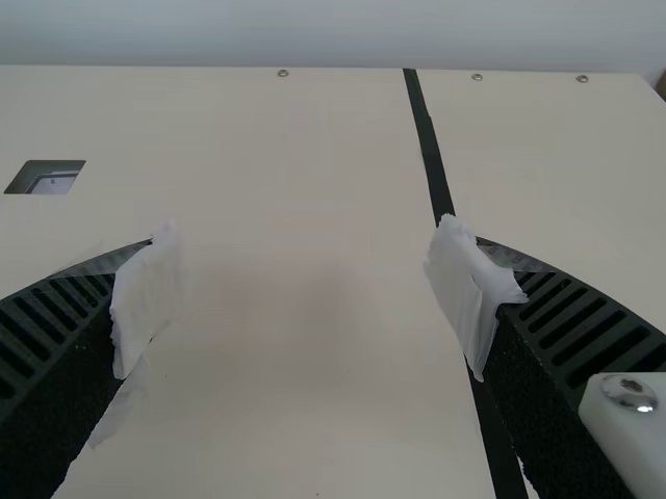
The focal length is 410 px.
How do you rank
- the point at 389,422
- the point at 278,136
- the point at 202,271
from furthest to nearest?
the point at 278,136, the point at 202,271, the point at 389,422

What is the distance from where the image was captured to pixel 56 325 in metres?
0.08

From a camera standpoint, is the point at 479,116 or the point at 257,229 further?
the point at 479,116

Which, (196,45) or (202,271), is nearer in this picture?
(202,271)

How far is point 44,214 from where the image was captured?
1.221 ft

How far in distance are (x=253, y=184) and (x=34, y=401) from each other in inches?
13.60

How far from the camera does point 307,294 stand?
32.2cm

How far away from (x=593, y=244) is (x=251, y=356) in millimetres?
308

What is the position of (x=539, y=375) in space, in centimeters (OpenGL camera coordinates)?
(3.6, -2.2, -7.2)

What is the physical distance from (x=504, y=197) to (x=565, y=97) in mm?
222

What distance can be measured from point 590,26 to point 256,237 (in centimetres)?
55.0

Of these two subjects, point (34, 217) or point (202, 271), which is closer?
point (202, 271)

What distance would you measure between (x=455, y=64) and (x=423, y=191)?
301mm

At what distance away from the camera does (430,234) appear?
36.3 cm

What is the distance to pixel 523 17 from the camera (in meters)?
0.55

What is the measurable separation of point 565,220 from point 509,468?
0.765 feet

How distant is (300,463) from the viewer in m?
0.25

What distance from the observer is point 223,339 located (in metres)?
0.30

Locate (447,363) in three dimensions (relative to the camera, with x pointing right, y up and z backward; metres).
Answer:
(0.080, -0.081, -0.288)

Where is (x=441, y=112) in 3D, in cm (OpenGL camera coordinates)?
(12.7, 16.1, -48.1)

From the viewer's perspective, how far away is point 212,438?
0.842 feet

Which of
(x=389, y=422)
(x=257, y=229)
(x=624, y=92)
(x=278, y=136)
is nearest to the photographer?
(x=389, y=422)

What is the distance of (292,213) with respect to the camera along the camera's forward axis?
376 millimetres
